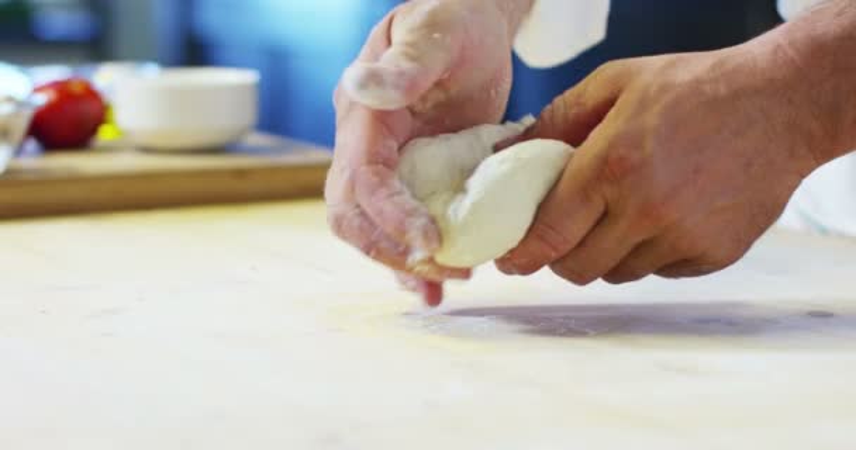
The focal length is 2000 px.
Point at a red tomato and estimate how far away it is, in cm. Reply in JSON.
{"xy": [68, 114], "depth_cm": 160.8}
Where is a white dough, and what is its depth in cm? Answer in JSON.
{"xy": [482, 187], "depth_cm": 98.4}
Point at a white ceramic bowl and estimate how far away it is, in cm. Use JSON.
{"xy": [187, 107], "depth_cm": 159.2}
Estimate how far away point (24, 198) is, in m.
1.405
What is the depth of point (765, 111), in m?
0.980
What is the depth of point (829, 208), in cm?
129.5
